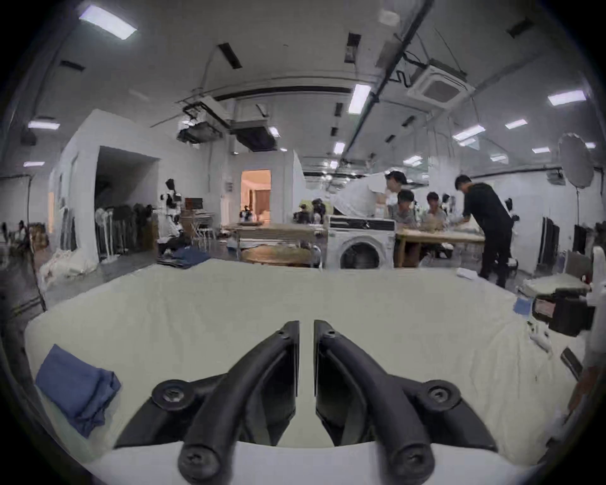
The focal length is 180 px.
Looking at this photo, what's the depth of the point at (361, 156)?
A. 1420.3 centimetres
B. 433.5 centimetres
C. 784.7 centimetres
C. 784.7 centimetres
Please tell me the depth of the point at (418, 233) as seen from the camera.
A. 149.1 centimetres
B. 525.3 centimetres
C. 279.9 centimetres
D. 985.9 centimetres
A. 149.1 centimetres
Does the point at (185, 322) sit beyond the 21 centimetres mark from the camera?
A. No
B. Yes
B. Yes
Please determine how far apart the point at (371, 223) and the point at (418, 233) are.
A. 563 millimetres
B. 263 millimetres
A. 563 millimetres
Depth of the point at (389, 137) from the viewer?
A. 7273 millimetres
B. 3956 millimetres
A. 7273 millimetres
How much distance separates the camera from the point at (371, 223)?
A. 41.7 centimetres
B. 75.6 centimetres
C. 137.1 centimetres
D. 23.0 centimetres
C. 137.1 centimetres
